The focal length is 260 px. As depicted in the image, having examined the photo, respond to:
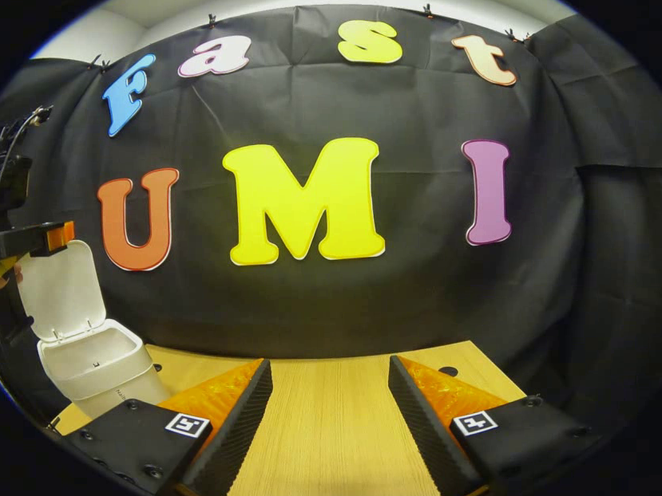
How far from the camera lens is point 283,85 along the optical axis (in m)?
0.56

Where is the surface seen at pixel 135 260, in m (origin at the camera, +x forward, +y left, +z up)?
(0.558, 0.551, -0.039)

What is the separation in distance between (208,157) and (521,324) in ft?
3.84

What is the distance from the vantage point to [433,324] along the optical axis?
66.7 centimetres

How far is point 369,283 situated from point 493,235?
39.6cm

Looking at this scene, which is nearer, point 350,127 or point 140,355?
point 140,355

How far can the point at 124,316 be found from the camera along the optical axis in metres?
0.59

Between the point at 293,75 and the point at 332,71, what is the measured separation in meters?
0.12

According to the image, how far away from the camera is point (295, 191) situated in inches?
23.09

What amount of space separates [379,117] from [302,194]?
1.047 feet

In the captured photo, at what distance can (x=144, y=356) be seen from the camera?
11.31 inches

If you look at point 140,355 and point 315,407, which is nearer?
point 140,355

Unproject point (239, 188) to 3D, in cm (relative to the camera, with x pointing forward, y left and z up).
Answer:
(57.7, 22.5, 16.5)

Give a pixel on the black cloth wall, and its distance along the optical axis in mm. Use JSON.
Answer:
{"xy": [378, 305], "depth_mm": 645}

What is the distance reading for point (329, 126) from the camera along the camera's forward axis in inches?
22.95

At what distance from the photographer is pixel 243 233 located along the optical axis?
591 mm

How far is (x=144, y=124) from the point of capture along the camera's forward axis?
50.3 cm

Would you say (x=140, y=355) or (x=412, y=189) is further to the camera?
(x=412, y=189)
